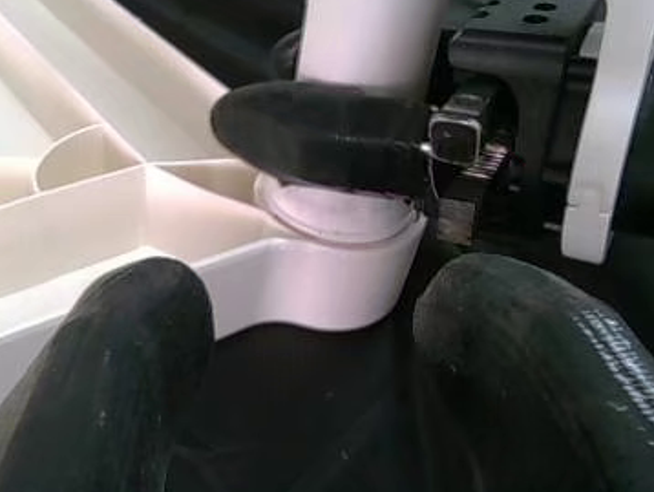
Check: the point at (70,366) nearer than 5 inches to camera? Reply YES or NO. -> YES
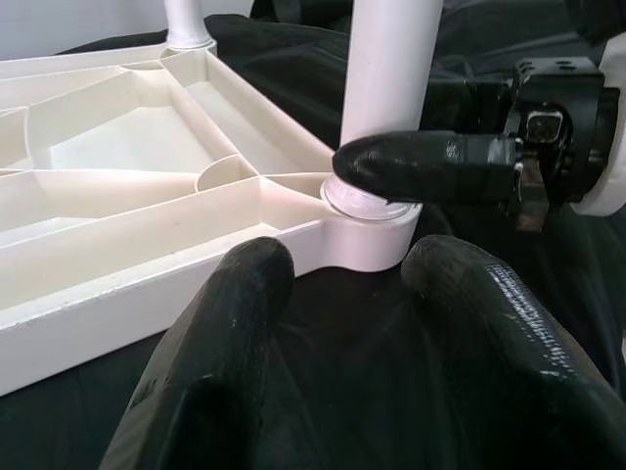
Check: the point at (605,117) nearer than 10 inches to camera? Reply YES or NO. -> YES
